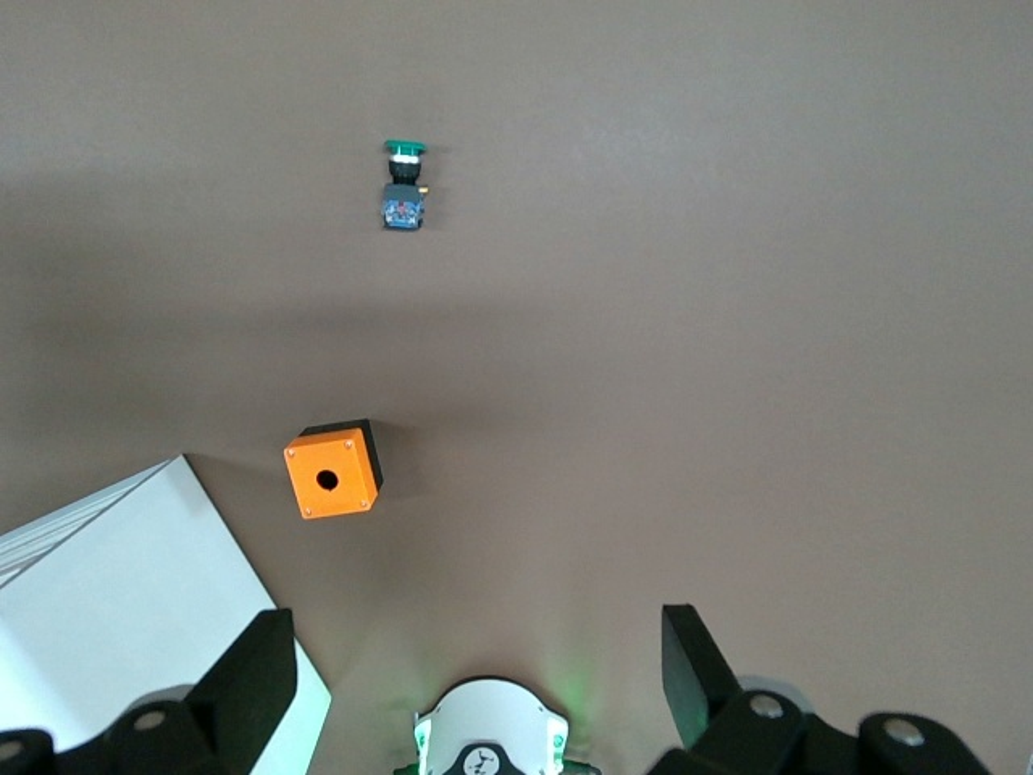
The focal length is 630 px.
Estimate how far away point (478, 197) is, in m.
0.601
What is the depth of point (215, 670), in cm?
12.0
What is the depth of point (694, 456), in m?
0.675
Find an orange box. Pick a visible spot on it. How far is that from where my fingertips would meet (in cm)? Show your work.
Where the fingertips would meet: pixel (479, 617), depth ≈ 16.4 cm
Orange box: pixel (331, 460), depth ≈ 61.4 cm
Forward = object depth - fingertip depth = 61.4 - 16.4 = 45.0 cm
Right of the fingertips ≈ -17.5 cm
Down from the fingertips ≈ 1.0 cm
Straight-line distance = sqrt(forward^2 + right^2 + down^2) = sqrt(45.0^2 + (-17.5)^2 + 1.0^2) = 48.3 cm
